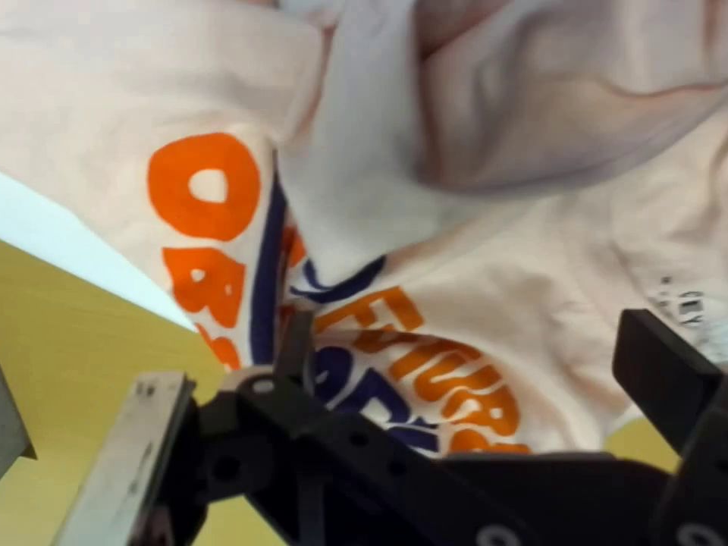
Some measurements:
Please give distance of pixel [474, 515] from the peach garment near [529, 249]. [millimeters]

Approx. 158 millimeters

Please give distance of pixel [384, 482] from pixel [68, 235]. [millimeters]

Approx. 229 millimeters

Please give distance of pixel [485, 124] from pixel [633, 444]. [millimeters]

Approx. 416 millimeters

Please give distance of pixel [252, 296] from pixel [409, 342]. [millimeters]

Approx. 70 millimeters

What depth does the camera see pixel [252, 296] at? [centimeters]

Approx. 23.8 centimeters

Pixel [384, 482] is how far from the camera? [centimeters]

Approx. 8.1 centimeters

